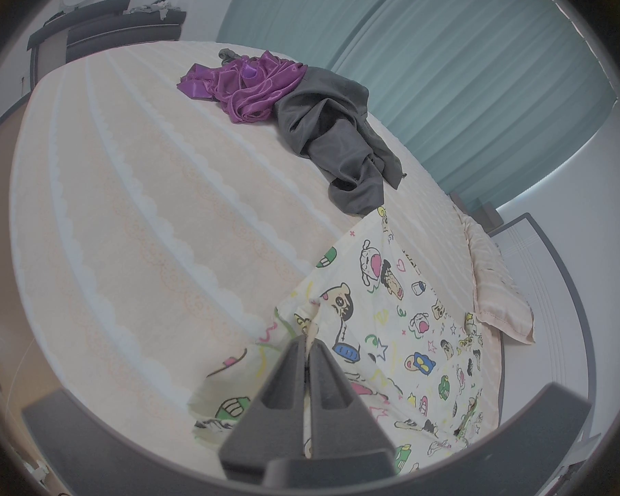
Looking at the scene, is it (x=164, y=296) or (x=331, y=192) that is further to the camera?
(x=331, y=192)

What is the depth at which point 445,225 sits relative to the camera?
1.888 ft

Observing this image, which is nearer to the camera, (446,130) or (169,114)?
(169,114)

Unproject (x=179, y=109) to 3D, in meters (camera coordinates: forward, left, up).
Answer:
(0.190, 0.199, 0.215)

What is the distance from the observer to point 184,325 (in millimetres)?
105

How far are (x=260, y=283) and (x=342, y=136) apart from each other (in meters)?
0.257

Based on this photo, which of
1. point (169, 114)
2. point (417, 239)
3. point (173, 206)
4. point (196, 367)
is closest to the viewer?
point (196, 367)

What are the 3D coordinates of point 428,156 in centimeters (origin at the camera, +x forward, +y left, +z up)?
(114.3, -92.8, 71.5)

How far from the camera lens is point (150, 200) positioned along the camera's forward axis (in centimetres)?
12.6

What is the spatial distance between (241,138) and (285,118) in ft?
0.233

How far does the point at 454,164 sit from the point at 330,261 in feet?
5.125

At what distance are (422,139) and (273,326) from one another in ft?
5.168

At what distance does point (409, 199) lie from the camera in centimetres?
45.4

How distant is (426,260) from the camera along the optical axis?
0.342 m

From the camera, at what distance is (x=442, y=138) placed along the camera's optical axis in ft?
3.310

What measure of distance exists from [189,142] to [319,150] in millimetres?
193

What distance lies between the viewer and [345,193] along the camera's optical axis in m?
0.241

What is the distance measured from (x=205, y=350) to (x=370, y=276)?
0.186 metres

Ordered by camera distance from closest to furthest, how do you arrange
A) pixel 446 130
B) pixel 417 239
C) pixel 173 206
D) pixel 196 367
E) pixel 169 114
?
pixel 196 367, pixel 173 206, pixel 169 114, pixel 417 239, pixel 446 130

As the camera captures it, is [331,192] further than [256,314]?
Yes

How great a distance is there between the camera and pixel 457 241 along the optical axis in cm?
58.8

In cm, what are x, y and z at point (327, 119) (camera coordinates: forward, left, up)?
(26.2, -3.1, 21.9)

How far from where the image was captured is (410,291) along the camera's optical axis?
26.2 cm
